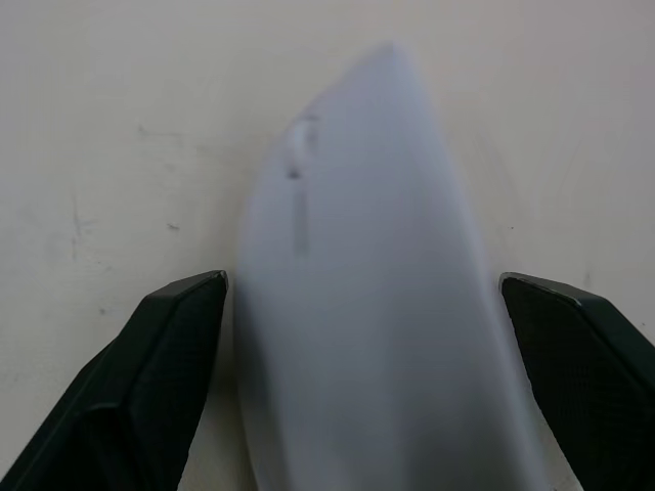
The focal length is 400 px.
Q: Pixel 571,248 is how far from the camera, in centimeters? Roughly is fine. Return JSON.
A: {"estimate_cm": 11}
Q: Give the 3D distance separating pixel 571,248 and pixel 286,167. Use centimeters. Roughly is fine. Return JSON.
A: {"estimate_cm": 8}
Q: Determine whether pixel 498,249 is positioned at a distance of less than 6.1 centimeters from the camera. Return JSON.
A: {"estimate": false}
